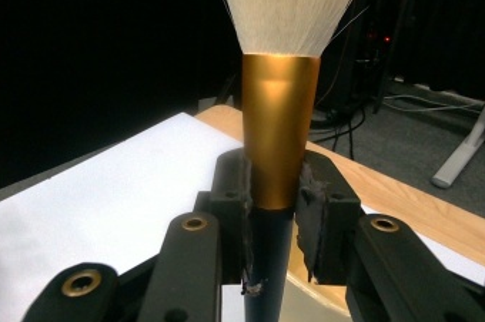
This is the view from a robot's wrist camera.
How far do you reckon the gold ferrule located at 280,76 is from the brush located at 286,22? Around 11 mm.
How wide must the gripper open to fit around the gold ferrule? 16 mm wide.
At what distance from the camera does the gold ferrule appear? Around 70 mm.
